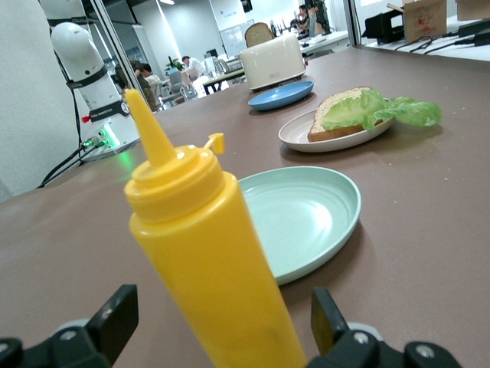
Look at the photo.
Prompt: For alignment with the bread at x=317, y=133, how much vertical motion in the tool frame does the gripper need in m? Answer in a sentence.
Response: Shift 0.106 metres up to line up.

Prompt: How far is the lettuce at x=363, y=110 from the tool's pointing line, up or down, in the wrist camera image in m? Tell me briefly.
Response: About 0.139 metres up.

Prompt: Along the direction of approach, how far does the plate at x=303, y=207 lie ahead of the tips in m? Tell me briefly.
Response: 0.170 metres ahead.

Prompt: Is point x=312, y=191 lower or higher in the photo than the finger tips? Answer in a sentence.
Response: In the photo, point x=312, y=191 appears higher than the finger tips.

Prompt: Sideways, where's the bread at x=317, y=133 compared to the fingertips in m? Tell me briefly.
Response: For the bread at x=317, y=133: 0.129 metres to the right.

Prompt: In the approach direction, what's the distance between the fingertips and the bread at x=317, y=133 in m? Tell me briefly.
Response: Something like 0.335 metres.

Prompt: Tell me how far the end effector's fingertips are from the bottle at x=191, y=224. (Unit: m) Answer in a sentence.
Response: It's 0.077 metres.

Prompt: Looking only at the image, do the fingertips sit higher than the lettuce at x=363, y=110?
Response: No.

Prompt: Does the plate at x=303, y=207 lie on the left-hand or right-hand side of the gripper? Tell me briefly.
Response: Right, I think.

